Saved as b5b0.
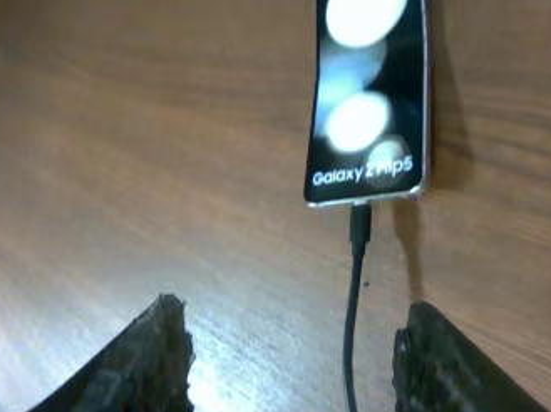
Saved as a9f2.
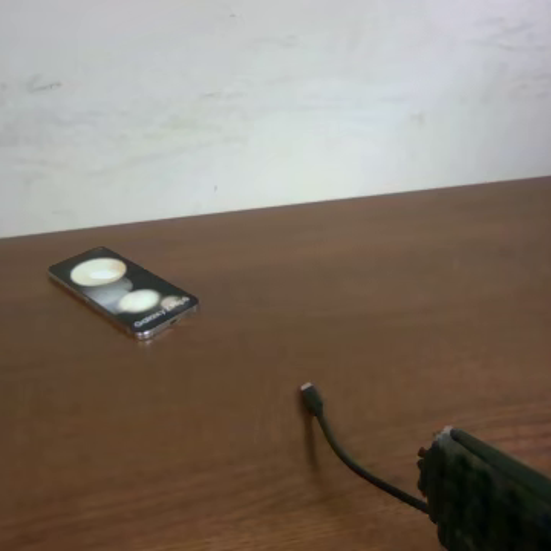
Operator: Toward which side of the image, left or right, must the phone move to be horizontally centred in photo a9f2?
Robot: right
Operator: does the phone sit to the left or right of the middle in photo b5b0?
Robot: right
